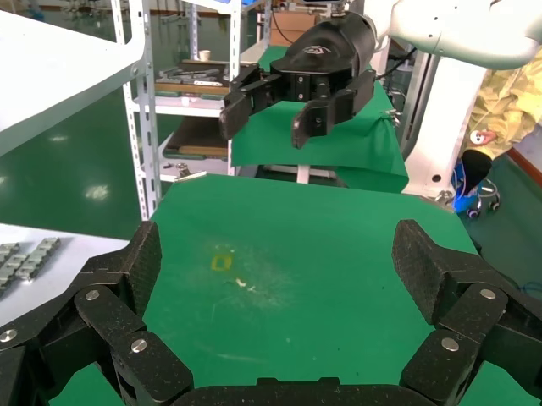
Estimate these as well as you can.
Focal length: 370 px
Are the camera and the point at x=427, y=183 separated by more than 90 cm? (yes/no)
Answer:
yes
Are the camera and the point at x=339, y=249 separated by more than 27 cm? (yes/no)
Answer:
yes
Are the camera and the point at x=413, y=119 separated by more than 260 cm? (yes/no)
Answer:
no
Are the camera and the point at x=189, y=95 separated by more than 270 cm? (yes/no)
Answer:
no
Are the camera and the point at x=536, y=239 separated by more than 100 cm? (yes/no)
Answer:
yes
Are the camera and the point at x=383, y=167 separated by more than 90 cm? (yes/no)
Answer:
yes
